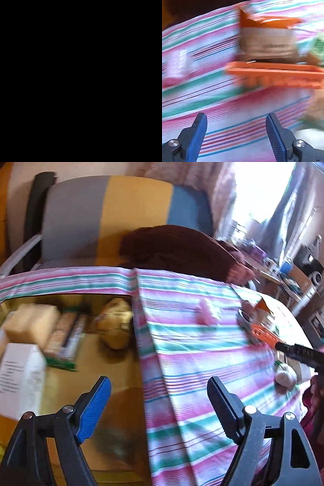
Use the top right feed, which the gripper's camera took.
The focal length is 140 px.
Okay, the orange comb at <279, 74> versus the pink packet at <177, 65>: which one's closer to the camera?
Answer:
The orange comb.
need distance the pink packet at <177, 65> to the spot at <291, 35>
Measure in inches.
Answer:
Roughly 7.8in.
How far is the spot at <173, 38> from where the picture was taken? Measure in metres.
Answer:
Roughly 0.317m.
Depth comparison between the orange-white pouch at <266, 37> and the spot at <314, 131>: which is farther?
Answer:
The orange-white pouch at <266, 37>.
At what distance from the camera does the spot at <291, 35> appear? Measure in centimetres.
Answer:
Roughly 18.6cm.
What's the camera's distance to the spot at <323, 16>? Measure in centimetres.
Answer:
Roughly 28.6cm.
